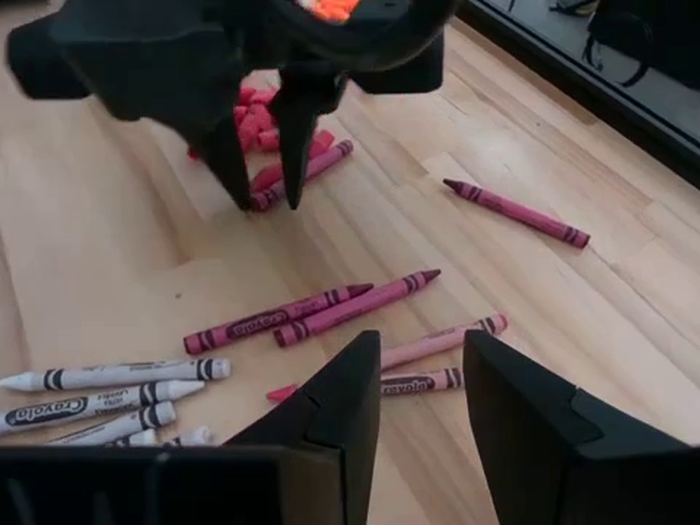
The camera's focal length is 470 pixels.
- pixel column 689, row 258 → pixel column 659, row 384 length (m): 0.094
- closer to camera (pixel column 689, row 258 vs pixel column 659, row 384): pixel column 659, row 384
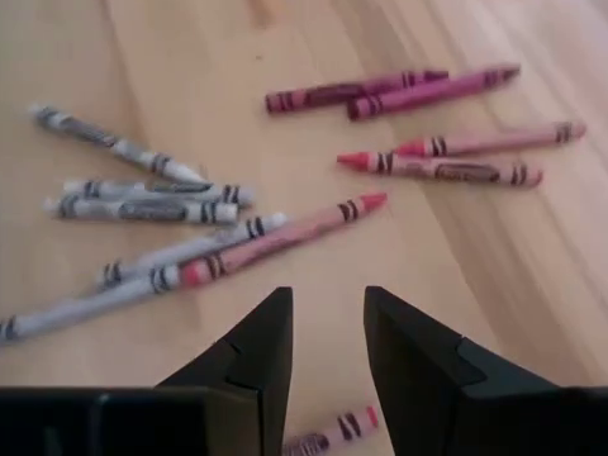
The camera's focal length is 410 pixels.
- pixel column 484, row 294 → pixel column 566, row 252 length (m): 0.043
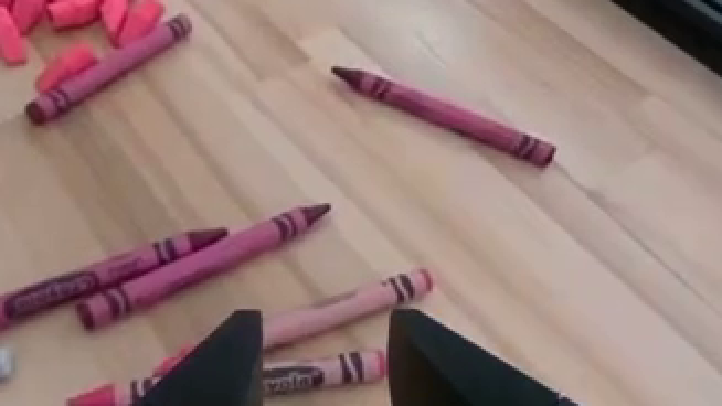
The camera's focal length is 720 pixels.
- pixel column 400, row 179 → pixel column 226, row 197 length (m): 0.064
